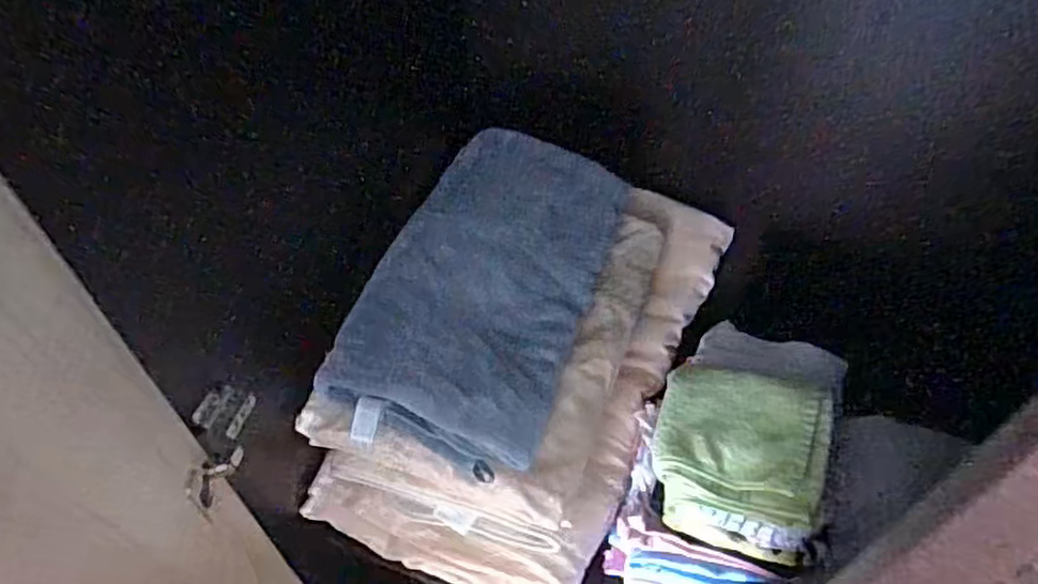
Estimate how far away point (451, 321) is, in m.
0.699
